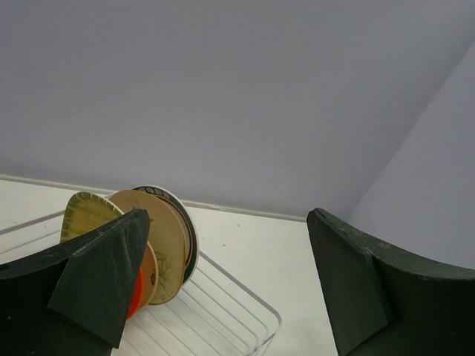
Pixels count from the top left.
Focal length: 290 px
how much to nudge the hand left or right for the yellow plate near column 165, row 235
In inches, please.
left: 4.5

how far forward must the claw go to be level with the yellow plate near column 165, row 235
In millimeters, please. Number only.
152

